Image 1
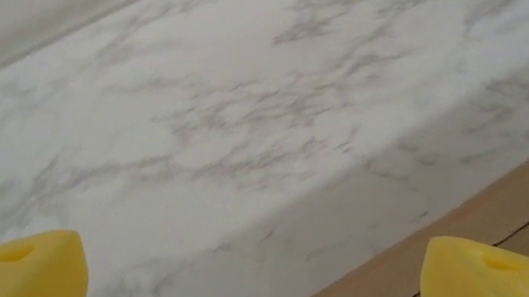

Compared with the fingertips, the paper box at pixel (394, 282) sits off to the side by 2 inches right.
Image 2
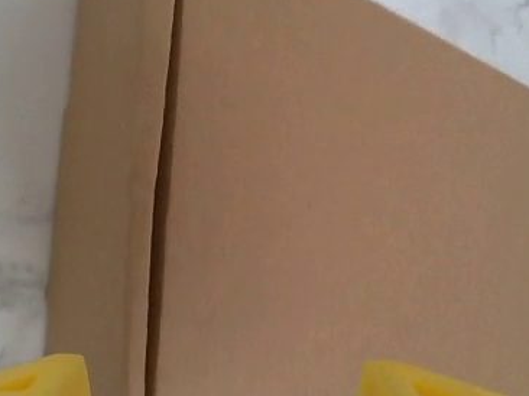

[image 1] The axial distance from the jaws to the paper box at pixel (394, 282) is 3 inches.
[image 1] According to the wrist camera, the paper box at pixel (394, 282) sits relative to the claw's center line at 4 inches down.
